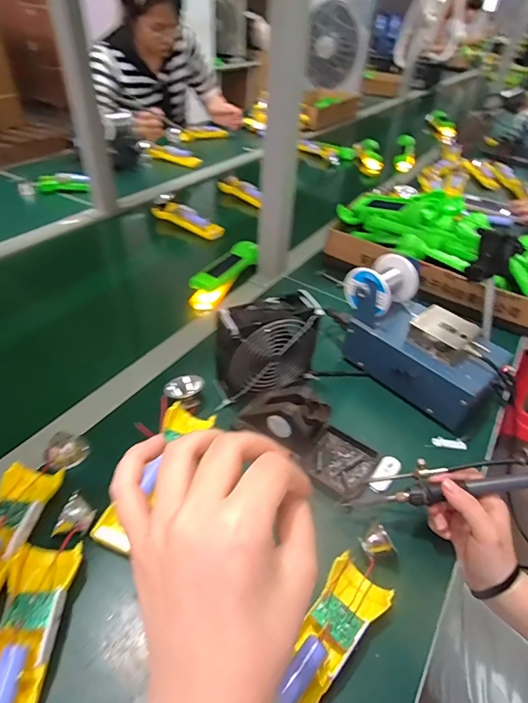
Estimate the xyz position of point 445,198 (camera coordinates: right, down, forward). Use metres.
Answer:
(0.346, -0.293, 0.803)

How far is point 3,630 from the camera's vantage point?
31.1 centimetres

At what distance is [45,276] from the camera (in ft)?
3.248

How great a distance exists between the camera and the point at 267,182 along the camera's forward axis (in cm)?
65.1

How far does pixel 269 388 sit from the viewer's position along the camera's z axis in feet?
1.731

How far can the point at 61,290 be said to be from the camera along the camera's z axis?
1015 millimetres

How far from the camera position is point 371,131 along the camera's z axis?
225.8 cm

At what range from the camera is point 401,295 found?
573 mm

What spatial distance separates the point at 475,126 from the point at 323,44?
810 mm

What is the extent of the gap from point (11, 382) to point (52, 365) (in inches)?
3.93

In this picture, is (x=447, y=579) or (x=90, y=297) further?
(x=90, y=297)

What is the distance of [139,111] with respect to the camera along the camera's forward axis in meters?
1.187

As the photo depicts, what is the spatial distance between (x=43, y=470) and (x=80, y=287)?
0.706 meters

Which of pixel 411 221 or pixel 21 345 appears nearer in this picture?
pixel 411 221

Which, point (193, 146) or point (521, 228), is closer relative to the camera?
point (521, 228)

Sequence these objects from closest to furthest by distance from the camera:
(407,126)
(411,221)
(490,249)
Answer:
1. (490,249)
2. (411,221)
3. (407,126)

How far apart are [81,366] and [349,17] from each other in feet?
5.837

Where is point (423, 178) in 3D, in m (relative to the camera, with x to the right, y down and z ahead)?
(0.444, -0.482, 1.173)

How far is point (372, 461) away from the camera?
47.1cm

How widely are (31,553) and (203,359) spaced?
286mm

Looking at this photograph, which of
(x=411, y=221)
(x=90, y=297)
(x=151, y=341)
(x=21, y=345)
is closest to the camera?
(x=411, y=221)

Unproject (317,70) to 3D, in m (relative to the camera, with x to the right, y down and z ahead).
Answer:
(0.252, -1.320, 1.978)

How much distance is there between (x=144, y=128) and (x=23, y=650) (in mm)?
1249
